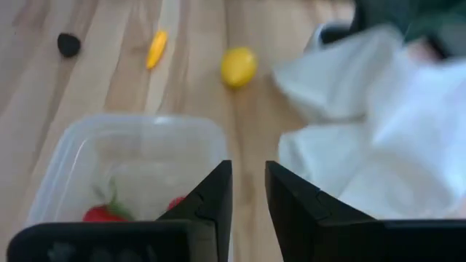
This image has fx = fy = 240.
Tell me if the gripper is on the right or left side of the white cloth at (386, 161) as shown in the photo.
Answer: Left.
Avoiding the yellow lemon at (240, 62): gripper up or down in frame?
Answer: Down.
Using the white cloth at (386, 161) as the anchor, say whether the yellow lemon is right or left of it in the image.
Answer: Left.
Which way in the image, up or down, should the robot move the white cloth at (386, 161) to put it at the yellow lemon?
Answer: Up.
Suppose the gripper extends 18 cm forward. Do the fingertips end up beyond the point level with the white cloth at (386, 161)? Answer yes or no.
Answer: Yes.
